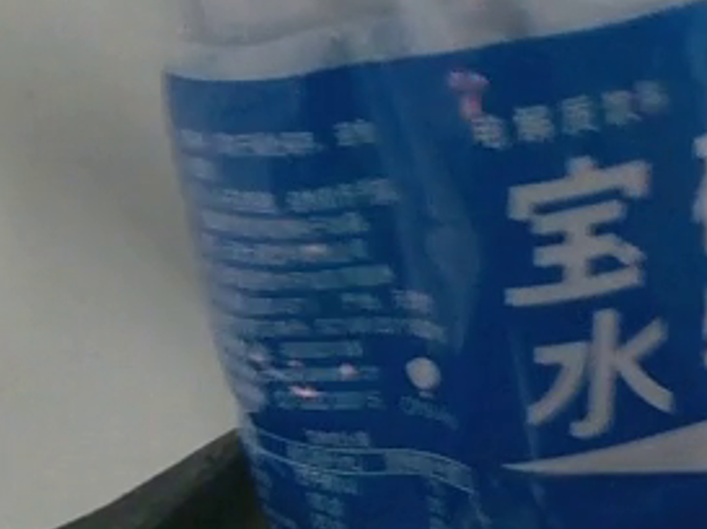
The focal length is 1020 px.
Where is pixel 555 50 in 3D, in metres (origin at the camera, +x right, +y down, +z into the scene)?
(0.019, -0.020, 0.094)

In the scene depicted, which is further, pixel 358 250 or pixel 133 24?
pixel 133 24

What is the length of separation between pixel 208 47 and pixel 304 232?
0.070 feet

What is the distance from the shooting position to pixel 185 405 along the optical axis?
0.17 meters

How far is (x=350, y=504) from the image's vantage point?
10.9 cm

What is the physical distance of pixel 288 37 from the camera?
0.10m

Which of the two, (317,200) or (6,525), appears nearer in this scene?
(317,200)

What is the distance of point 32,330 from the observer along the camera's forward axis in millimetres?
178

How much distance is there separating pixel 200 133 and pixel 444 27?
0.03 metres

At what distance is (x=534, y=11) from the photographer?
0.319ft

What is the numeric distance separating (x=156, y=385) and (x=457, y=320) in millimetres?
88

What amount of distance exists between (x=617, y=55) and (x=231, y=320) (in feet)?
0.16

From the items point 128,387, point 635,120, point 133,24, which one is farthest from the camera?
point 128,387

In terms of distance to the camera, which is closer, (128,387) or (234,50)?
(234,50)

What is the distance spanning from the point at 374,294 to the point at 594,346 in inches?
0.89

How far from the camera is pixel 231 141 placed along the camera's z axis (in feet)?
0.34

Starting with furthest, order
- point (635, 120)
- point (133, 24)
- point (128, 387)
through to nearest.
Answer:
point (128, 387) → point (133, 24) → point (635, 120)

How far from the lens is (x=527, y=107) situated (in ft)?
0.31

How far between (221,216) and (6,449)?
9.9 cm

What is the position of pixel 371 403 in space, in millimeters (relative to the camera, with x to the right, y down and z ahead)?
(2, 14, 104)

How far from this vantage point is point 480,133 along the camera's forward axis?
0.10 meters

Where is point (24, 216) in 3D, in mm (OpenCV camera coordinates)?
(-51, -7, 171)

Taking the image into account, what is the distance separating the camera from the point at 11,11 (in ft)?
0.53
